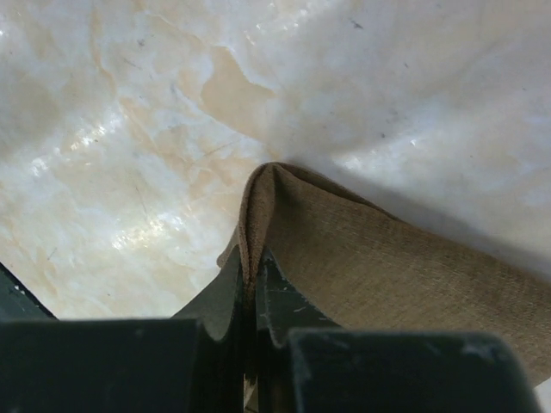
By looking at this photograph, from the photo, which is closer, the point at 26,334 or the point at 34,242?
the point at 26,334

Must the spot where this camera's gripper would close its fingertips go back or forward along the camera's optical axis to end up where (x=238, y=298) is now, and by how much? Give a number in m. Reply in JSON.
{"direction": "back", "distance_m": 0.057}

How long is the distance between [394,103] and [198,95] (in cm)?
8.3

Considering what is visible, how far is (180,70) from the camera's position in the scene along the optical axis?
0.524ft

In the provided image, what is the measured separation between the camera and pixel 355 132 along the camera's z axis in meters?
0.16

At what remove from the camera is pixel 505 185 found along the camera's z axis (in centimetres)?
15.9

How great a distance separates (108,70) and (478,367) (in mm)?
181

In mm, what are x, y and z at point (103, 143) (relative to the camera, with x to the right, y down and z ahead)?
(-91, -33, 190)

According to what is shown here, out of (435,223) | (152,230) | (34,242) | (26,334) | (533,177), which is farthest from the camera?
(34,242)

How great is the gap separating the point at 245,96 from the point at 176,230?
0.09 meters

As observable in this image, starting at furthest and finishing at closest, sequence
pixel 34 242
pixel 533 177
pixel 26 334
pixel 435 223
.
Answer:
pixel 34 242
pixel 435 223
pixel 533 177
pixel 26 334

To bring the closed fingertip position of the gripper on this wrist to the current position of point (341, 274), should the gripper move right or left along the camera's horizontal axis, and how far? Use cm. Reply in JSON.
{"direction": "right", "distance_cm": 4.2}

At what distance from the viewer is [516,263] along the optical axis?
179 millimetres

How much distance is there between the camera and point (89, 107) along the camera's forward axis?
0.18m

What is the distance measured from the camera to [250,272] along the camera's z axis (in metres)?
0.11

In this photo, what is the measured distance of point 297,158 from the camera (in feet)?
0.56

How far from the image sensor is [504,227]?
0.556ft

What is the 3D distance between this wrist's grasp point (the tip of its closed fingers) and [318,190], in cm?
4.3

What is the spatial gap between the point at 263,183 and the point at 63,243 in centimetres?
16.3

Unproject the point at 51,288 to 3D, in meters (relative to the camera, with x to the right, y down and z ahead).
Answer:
(-0.176, 0.065, 0.280)

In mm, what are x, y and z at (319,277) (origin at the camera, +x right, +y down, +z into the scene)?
(22, 36, 190)

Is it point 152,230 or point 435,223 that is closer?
point 435,223

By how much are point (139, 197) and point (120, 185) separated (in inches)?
0.51

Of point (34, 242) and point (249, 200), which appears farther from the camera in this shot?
point (34, 242)

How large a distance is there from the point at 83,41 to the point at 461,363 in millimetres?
186

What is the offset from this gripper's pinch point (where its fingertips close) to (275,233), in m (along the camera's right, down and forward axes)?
(0.009, -0.006, 0.030)

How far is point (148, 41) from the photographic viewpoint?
0.15m
